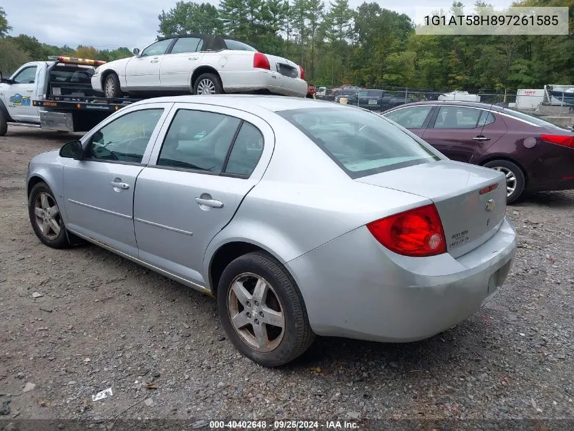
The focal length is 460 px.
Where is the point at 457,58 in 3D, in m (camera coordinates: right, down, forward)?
(21.80, -20.01, 58.45)

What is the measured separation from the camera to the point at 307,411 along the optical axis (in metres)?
2.38

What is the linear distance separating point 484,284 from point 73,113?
10.5m

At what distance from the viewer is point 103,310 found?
345 cm

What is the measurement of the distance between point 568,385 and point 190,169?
2.65 metres

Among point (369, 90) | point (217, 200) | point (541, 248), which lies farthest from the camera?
point (369, 90)

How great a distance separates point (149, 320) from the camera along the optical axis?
333cm

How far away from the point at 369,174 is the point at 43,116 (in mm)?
10498

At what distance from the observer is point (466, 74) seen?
58.0 meters

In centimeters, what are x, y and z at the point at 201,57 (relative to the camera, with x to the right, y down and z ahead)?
(-146, -270, 782)

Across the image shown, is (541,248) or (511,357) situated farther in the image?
(541,248)

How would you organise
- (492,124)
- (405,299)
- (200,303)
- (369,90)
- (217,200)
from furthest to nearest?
(369,90)
(492,124)
(200,303)
(217,200)
(405,299)

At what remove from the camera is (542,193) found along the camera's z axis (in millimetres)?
7899

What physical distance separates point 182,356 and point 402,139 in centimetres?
213

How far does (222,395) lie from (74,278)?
7.01ft

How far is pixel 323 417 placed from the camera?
234 cm

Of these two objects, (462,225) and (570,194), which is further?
(570,194)

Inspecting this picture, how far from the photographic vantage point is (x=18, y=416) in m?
2.34

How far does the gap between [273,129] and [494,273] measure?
1539 mm

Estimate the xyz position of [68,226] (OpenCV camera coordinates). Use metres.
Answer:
(-2.06, 0.10, 4.30)

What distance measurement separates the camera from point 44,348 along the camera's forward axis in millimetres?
2931

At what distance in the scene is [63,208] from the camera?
4.28 m

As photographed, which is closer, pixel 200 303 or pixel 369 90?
pixel 200 303
